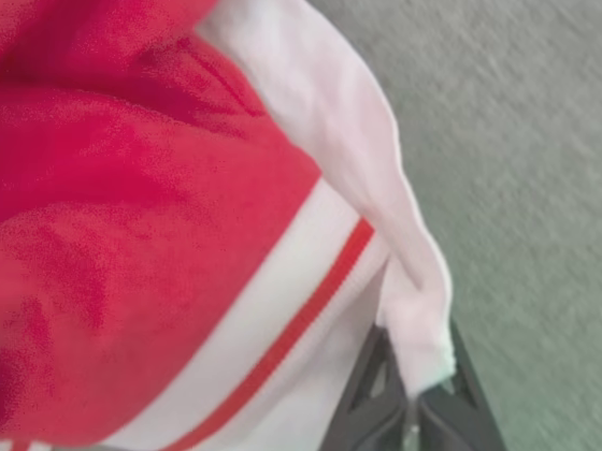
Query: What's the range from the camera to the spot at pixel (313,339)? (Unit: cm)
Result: Close to 10.4 centimetres.
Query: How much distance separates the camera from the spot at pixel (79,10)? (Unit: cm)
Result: Around 10.6 centimetres.
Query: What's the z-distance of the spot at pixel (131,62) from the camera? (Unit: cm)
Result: The camera is 10.9 centimetres from the spot at pixel (131,62).
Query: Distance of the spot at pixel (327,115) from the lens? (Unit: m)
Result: I'd say 0.105 metres.
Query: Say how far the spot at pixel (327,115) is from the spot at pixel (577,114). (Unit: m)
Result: 0.058 metres or so.
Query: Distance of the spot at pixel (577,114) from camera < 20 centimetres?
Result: Yes
